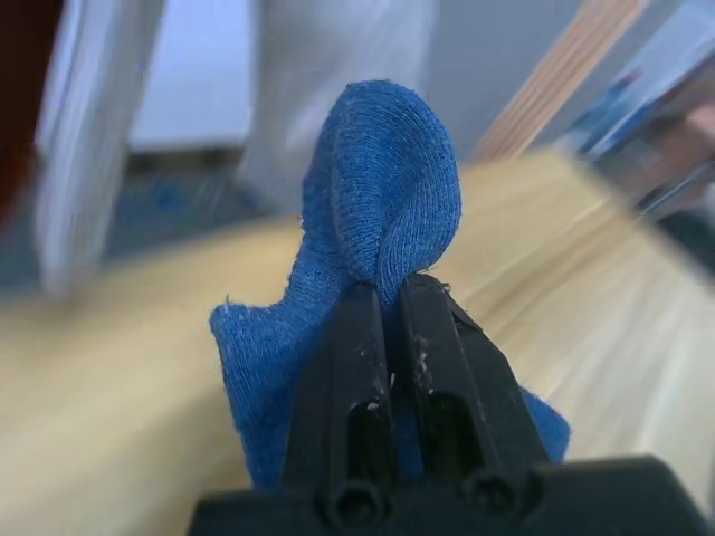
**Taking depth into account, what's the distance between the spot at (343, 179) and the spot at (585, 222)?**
508 millimetres

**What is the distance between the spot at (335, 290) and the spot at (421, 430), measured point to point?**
45 millimetres

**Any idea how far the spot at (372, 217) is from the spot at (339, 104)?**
28 millimetres

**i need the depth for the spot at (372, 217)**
98 millimetres

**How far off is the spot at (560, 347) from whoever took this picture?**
330 millimetres

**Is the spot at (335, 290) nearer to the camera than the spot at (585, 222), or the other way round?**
The spot at (335, 290)

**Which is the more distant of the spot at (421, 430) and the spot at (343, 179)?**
The spot at (343, 179)

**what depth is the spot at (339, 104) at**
103 millimetres

